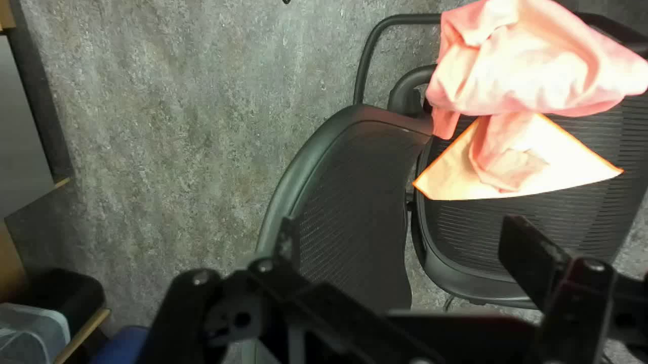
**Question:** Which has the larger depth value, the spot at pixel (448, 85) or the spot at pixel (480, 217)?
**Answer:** spot at pixel (480, 217)

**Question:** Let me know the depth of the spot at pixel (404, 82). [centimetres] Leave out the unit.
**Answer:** 50.7

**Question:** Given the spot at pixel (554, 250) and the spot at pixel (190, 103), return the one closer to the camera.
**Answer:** spot at pixel (554, 250)

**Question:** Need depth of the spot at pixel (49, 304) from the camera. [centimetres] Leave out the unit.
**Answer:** 192.6

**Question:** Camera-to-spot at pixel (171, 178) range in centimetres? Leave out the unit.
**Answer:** 160.3

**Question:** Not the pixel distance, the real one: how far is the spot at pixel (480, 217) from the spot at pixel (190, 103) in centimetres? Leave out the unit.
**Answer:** 110.6

